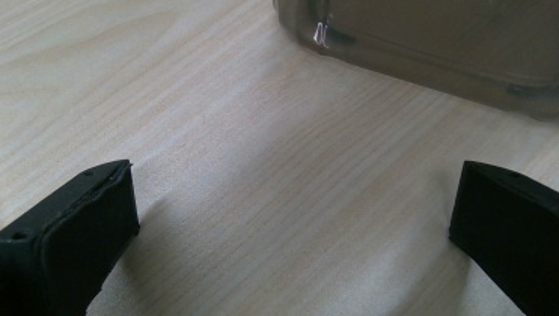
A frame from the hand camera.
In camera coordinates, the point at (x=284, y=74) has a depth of 13 cm.
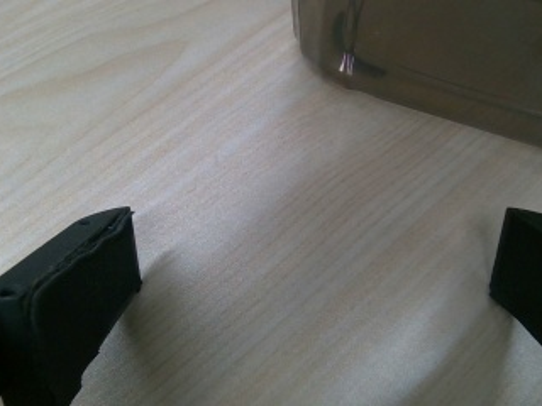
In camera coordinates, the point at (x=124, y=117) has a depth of 13 cm.
